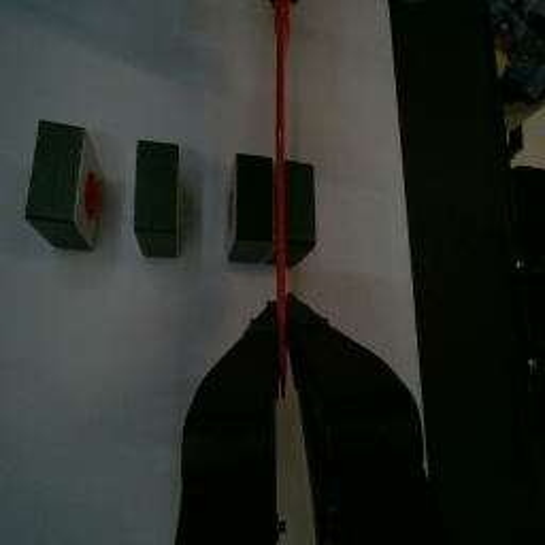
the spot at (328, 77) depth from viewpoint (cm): 22.7
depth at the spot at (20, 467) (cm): 15.5
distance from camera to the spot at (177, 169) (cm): 15.6
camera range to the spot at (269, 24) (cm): 22.1
